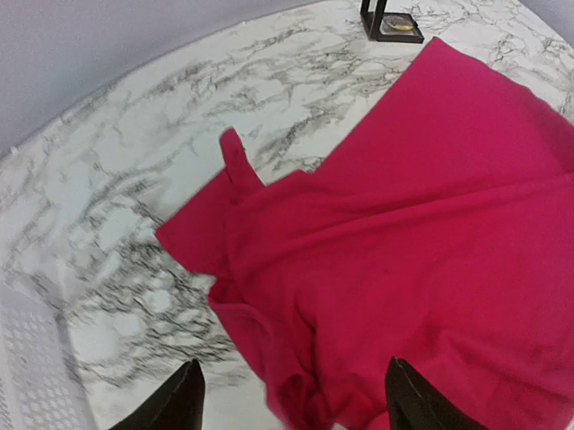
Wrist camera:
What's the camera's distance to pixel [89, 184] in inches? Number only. 12.1
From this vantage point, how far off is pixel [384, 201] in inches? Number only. 10.4
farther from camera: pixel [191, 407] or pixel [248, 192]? pixel [248, 192]
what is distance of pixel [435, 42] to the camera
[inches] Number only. 13.6
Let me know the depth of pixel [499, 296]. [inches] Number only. 9.0
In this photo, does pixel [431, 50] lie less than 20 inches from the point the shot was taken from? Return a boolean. True
